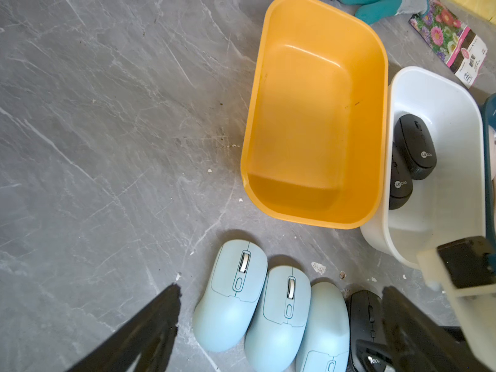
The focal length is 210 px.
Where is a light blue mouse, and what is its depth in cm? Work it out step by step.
Position in the image: (223, 314)
Endpoints: (206, 287), (255, 307)
Size in pixels = sqrt((255 - 206)^2 + (307 - 287)^2) = 53 px
Real size ≈ 5.4 cm
Depth = focal length * real size / size in pixels = 210 * 5.4 / 53 = 21.4 cm
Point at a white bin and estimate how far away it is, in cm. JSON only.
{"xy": [440, 216], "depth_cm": 32.4}
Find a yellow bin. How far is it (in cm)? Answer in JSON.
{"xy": [314, 158], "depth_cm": 28.8}
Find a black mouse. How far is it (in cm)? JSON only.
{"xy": [413, 140], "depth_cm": 30.2}
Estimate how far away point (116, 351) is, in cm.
6.1
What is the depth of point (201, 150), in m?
0.25
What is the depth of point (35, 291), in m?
0.19
